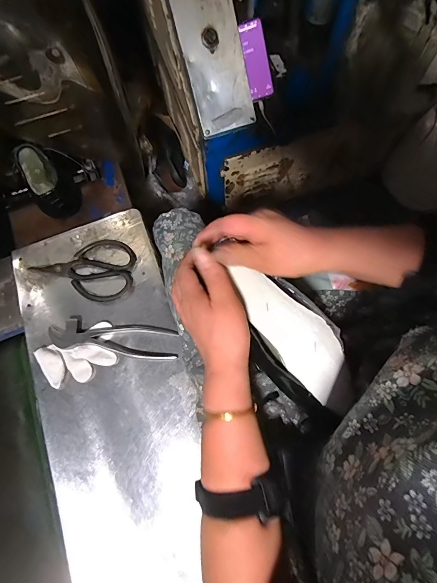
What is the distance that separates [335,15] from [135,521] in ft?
3.130

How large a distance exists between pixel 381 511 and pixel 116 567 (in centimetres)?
36.7

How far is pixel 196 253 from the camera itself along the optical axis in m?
0.311

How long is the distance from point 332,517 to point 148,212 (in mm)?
881

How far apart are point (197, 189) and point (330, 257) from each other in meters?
0.779

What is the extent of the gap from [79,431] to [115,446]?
5.5cm

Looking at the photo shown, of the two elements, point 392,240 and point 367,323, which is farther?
point 367,323

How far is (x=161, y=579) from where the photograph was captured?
401 mm

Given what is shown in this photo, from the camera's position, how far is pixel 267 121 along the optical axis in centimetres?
78.5

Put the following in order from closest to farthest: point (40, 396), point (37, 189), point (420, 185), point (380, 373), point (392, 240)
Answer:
point (380, 373), point (392, 240), point (40, 396), point (37, 189), point (420, 185)

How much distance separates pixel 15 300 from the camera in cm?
51.3

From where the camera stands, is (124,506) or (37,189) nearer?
(124,506)

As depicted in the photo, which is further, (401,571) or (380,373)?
(380,373)

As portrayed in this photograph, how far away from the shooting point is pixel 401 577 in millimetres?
166

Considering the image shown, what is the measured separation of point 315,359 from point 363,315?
14.1 cm

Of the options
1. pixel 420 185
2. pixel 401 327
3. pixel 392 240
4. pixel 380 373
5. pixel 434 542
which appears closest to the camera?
pixel 434 542

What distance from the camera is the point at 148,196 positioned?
988mm

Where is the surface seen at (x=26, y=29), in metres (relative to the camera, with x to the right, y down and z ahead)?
(-0.237, -0.322, 0.396)

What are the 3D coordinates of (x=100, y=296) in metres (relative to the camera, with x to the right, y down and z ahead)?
(-0.184, 0.008, 0.502)

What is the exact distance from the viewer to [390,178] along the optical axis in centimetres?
127.2

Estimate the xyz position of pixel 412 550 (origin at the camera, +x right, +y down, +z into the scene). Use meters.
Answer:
(0.102, 0.136, 0.169)

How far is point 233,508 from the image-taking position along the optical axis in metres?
0.278

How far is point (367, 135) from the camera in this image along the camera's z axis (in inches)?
35.33
